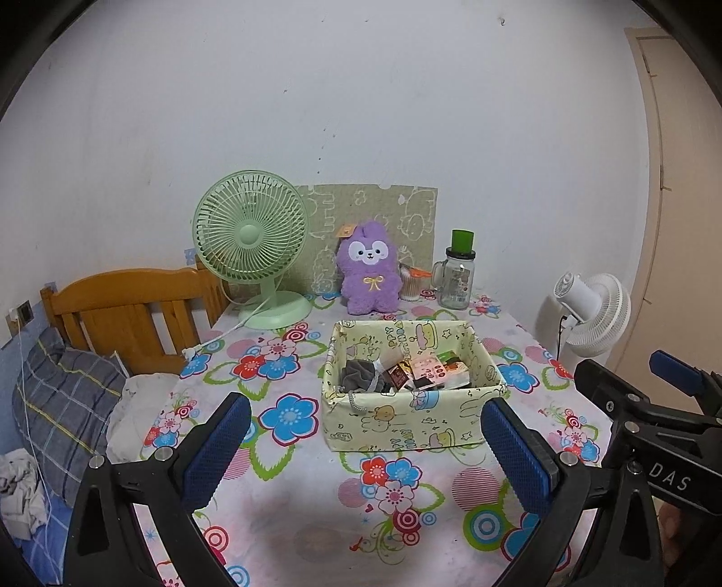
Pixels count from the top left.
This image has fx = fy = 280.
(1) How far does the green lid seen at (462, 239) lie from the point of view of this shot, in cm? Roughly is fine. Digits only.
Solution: 58
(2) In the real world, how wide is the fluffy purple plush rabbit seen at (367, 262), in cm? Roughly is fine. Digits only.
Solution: 13
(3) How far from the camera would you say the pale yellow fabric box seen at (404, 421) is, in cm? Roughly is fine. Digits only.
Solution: 26
